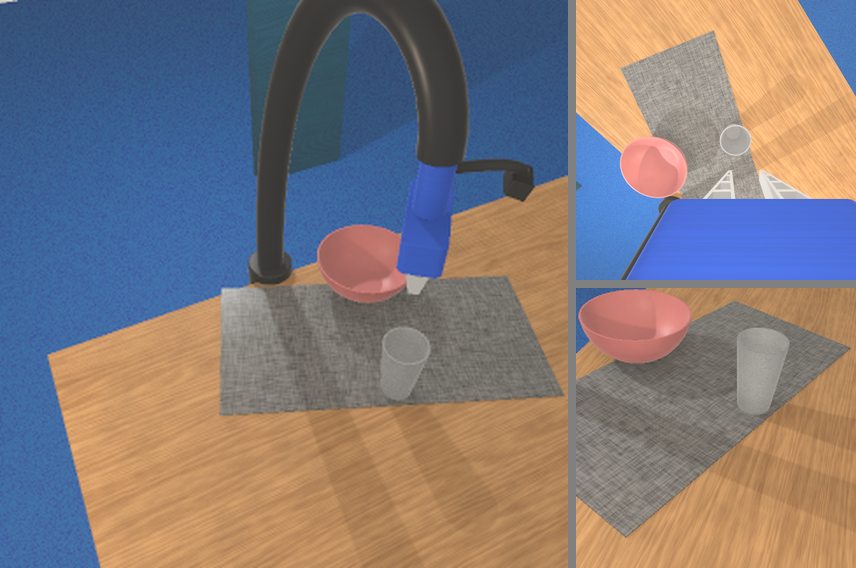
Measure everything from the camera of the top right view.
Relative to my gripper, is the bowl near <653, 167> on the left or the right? Left, no doubt.
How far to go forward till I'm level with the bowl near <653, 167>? Approx. 0.246 m.
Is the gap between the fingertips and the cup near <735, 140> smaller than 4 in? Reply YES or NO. NO
